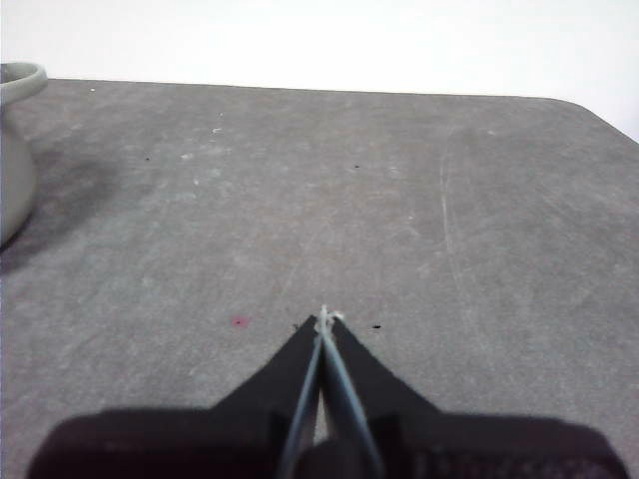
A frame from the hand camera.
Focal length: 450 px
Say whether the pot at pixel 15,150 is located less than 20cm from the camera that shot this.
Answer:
No.
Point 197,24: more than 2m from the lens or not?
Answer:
No.
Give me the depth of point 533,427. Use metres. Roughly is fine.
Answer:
Its depth is about 0.06m.
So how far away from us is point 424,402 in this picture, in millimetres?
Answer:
About 81mm.
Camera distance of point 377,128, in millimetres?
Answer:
Around 588mm.
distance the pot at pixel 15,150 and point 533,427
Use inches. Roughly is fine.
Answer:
Estimated: 14in.
